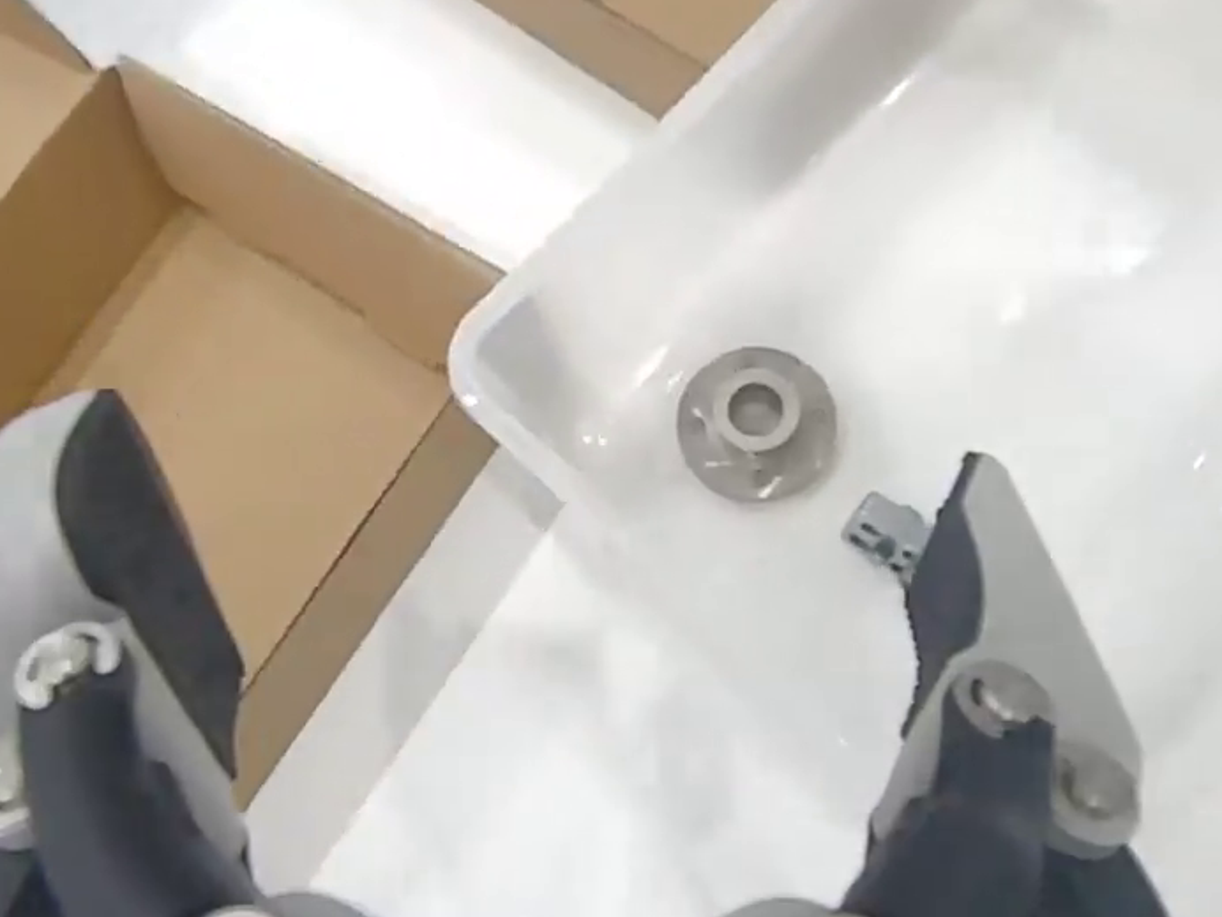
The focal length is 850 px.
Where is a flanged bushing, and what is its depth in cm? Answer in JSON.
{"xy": [760, 419], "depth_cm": 30.0}
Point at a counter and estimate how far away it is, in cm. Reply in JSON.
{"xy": [378, 103], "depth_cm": 37.7}
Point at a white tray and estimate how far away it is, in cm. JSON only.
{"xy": [1154, 103], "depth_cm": 30.2}
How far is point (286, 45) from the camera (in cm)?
39.7
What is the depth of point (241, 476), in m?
0.346
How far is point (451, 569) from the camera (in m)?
0.315
